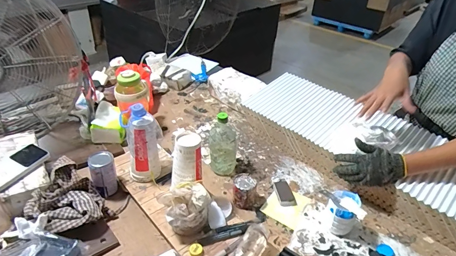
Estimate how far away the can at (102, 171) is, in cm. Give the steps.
Endpoints: (99, 151), (107, 197)
True span ~ 12.9 cm
Span in pixels = sqrt((107 - 99)**2 + (197 - 151)**2) = 47 px
Focal length ~ 310 px
Distance from the camera = focal length * true span / span in pixels = 310 * 12.9 / 47 = 85.1 cm
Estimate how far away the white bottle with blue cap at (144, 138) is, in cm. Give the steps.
Endpoints: (137, 103), (150, 181)
True span ~ 21.8 cm
Span in pixels = sqrt((150 - 137)**2 + (181 - 103)**2) = 79 px
Distance from the camera = focal length * true span / span in pixels = 310 * 21.8 / 79 = 85.5 cm
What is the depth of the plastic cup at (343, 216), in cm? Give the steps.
Endpoints: (342, 190), (342, 236)
True span ~ 10.1 cm
Span in pixels = 236 - 190 = 46 px
Distance from the camera = focal length * true span / span in pixels = 310 * 10.1 / 46 = 68.1 cm
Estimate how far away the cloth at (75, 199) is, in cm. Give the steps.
Endpoints: (59, 157), (113, 217)
True span ~ 20.5 cm
Span in pixels = sqrt((113 - 59)**2 + (217 - 157)**2) = 81 px
Distance from the camera = focal length * true span / span in pixels = 310 * 20.5 / 81 = 78.5 cm
